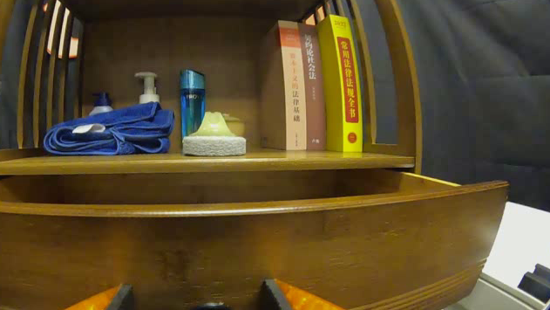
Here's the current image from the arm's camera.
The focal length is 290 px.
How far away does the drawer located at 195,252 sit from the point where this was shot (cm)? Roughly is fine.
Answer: ~13 cm
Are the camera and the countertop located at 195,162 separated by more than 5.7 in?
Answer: Yep
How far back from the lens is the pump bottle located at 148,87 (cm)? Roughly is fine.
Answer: ~56 cm
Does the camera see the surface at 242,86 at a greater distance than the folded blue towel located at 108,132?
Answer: Yep
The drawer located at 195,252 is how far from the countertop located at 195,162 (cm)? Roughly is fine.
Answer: ~16 cm
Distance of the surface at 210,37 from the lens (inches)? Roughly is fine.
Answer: ~25 in
